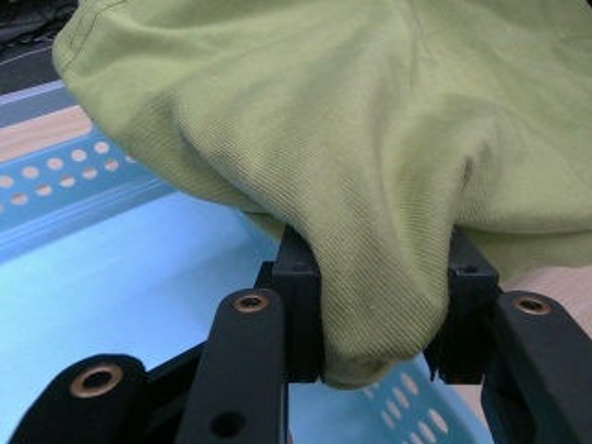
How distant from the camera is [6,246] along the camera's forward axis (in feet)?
0.935

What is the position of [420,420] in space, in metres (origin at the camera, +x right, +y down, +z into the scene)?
(0.047, 0.074, 0.146)

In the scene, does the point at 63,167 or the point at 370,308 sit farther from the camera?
the point at 63,167

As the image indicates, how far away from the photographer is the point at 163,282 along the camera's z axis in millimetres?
261

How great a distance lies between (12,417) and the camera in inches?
8.51

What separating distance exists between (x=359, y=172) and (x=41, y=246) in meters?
0.274

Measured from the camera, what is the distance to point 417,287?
0.070 meters

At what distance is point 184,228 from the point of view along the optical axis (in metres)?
0.287

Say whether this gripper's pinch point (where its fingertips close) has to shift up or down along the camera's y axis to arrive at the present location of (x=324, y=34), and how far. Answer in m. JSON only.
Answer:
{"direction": "up", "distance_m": 0.079}

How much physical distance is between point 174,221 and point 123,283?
0.055 meters

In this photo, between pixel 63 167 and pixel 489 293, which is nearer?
pixel 489 293

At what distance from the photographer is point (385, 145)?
0.303 feet

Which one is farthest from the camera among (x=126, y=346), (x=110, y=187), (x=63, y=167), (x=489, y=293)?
(x=110, y=187)

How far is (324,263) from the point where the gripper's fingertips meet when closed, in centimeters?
3.8

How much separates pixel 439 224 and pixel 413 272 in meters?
0.011

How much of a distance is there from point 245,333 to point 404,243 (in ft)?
0.111

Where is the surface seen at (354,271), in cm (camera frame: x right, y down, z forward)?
(1.1, 0.9, 7.5)

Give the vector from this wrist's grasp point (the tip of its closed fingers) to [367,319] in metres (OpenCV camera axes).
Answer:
(-0.007, 0.010, -0.039)

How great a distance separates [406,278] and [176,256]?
8.82 inches

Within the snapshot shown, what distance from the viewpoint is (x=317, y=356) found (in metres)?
0.080

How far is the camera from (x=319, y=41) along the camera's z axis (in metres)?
0.145

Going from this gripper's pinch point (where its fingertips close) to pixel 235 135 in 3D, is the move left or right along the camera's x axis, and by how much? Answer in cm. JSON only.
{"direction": "left", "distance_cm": 3.4}

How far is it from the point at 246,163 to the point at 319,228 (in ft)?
0.074

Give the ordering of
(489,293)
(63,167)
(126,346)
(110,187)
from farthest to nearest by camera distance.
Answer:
(110,187) → (63,167) → (126,346) → (489,293)

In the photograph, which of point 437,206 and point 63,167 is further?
point 63,167

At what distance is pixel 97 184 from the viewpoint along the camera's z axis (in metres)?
0.301

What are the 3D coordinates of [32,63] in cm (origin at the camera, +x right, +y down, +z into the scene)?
(-101.0, -61.1, 164.0)
